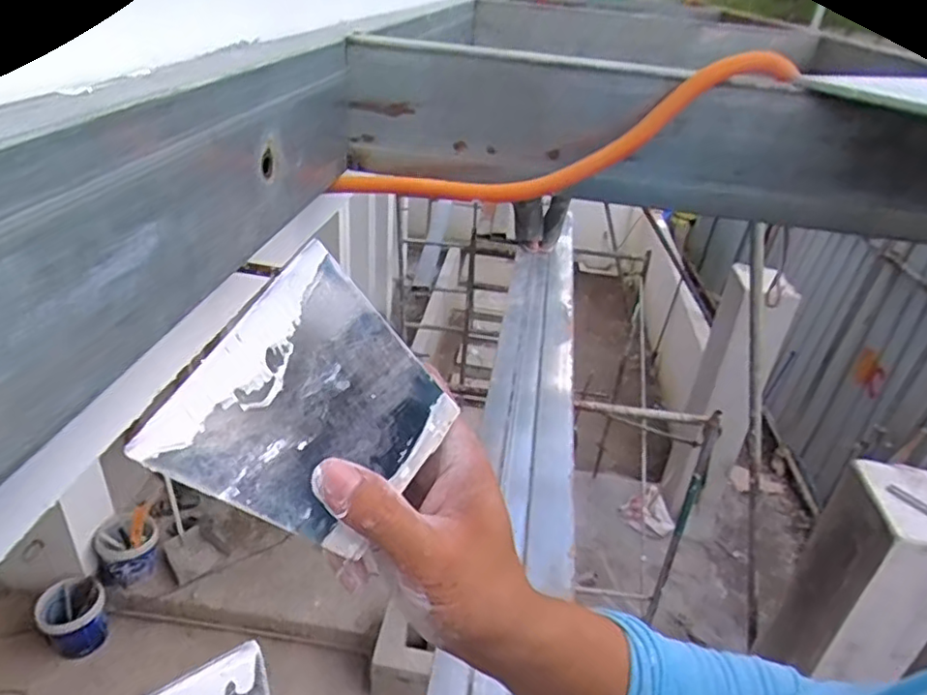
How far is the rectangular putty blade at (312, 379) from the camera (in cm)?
26.4
